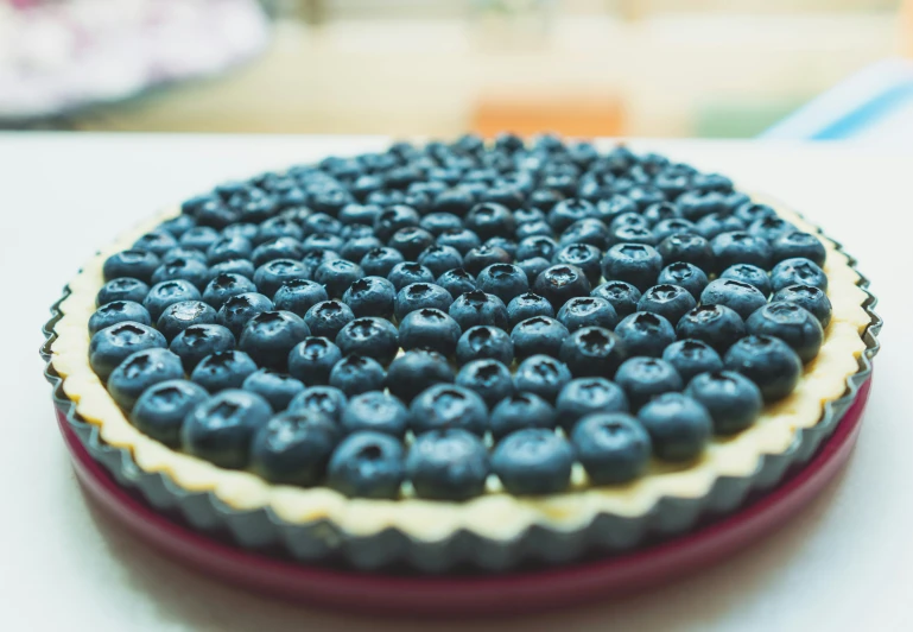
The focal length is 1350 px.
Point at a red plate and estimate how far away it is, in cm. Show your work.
Position in the image: (474, 587)
Edge pixels: (106, 510), (818, 492)
Apparent size = sqrt((818 - 106)^2 + (510 - 492)^2) = 712 px
True size: about 15.5 cm
Depth = focal length * true size / apparent size = 1350 * 15.5 / 712 = 29.4 cm
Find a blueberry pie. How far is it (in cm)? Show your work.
Position in the image: (464, 354)
Edge pixels: (49, 372), (874, 330)
Apparent size = sqrt((874 - 49)^2 + (372 - 330)^2) = 826 px
True size: about 20.6 cm
Depth = focal length * true size / apparent size = 1350 * 20.6 / 826 = 33.7 cm
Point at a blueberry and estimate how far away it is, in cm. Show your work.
Position in the image: (224, 428)
Edge pixels: (186, 452), (265, 400)
Apparent size = sqrt((265 - 186)^2 + (452 - 400)^2) = 95 px
True size: about 2.1 cm
Depth = focal length * true size / apparent size = 1350 * 2.1 / 95 = 29.8 cm
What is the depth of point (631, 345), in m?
0.335
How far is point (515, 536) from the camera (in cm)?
28.2
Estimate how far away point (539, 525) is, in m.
0.282
